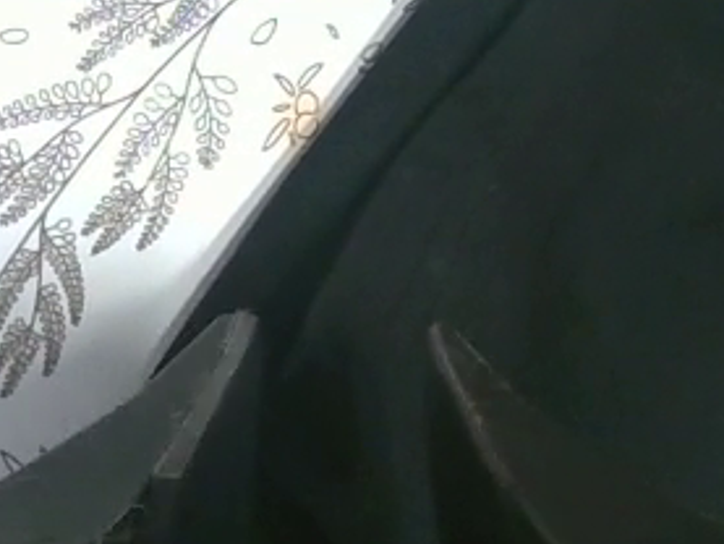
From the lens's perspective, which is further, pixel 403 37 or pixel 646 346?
pixel 646 346

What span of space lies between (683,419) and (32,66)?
16.1 cm

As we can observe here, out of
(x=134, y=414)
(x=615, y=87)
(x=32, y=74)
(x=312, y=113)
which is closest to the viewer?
(x=134, y=414)

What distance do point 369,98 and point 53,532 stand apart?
131 millimetres

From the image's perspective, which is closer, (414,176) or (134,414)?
(134,414)

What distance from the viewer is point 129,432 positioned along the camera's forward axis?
10.0 centimetres

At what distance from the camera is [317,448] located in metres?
0.183

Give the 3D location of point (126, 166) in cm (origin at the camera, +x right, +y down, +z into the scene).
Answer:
(-3.9, -1.8, 16.9)

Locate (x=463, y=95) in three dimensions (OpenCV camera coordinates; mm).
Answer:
(20, -35, 201)

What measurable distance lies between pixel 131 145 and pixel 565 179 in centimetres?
9.1

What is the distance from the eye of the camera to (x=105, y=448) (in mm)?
96

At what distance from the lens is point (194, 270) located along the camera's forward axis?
179mm

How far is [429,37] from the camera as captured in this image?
0.652 feet

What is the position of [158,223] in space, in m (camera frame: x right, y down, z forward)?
(-0.035, -0.008, 0.174)

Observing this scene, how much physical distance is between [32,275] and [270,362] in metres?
0.045

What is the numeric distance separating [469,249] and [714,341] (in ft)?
0.242

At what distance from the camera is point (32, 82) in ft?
0.521

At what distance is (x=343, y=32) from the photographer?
0.626 feet

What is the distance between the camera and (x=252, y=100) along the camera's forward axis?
0.595ft

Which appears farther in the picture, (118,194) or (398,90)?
(398,90)

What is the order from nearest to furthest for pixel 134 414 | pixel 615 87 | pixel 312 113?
pixel 134 414
pixel 312 113
pixel 615 87

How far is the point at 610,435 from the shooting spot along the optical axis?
0.223m
